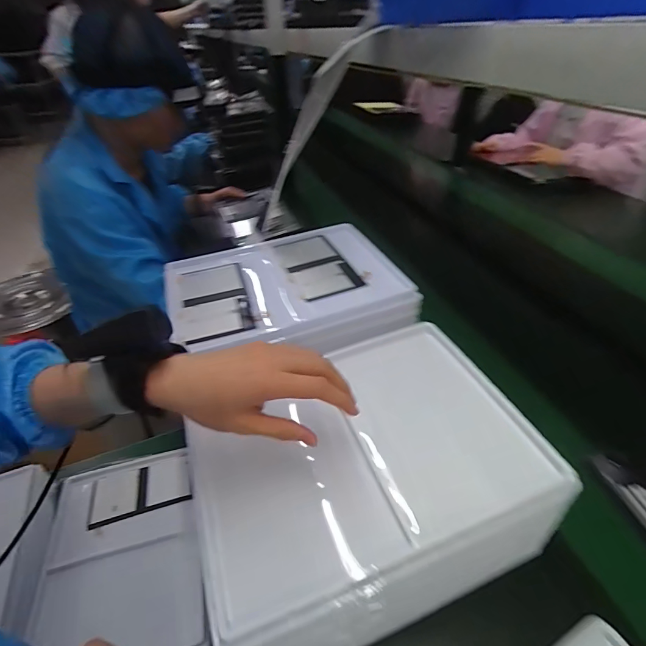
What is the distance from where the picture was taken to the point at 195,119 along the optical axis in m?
1.326

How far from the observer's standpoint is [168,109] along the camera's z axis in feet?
2.230

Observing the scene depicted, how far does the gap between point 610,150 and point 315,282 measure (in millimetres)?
1286

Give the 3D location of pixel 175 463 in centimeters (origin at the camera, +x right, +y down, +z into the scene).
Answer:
(-27.1, 25.9, 71.5)

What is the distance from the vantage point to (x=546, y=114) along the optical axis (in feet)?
5.170

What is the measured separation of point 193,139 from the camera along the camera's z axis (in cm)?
133.9

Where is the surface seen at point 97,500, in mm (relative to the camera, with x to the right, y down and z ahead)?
(-387, 306, 668)

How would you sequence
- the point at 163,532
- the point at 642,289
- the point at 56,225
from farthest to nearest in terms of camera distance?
the point at 642,289 > the point at 56,225 > the point at 163,532

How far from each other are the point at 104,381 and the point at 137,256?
468 millimetres

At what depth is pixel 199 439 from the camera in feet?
1.338

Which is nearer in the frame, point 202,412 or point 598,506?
point 202,412

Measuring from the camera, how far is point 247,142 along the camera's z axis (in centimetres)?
117.1

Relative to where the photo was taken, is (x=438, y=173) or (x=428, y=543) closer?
(x=428, y=543)

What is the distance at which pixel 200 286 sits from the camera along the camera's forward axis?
0.567 meters

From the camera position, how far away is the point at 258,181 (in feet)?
3.622

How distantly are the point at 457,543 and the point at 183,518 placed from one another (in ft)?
1.603

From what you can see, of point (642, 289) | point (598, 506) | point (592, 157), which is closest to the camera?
point (598, 506)

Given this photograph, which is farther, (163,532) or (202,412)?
(163,532)

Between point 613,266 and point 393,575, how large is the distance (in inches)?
44.91

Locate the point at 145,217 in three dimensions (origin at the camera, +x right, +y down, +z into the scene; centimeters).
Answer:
(-36.2, -21.6, 79.2)

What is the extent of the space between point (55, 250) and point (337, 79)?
2.083ft

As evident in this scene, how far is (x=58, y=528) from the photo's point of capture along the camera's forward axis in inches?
24.87

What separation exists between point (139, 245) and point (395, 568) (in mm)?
686
